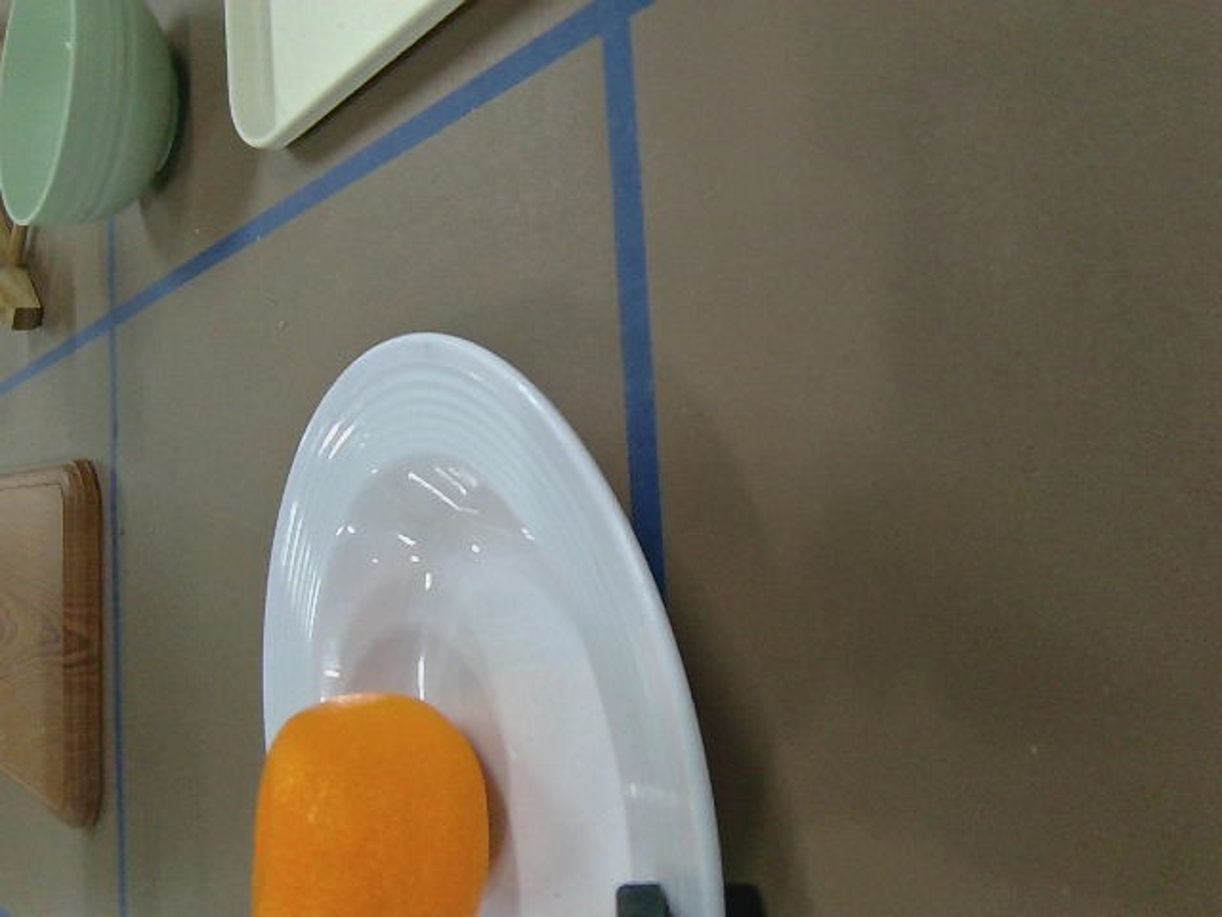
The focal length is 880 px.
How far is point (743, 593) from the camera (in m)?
0.20
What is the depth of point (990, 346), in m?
0.17
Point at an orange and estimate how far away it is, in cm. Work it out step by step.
Location: (371, 826)
Edges: (258, 805), (485, 805)
Size in the image = 485 − 258 = 227 px
Real size ≈ 5.5 cm
Depth = focal length × real size / size in the image = 880 × 5.5 / 227 = 21.3 cm
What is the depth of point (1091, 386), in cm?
15.4
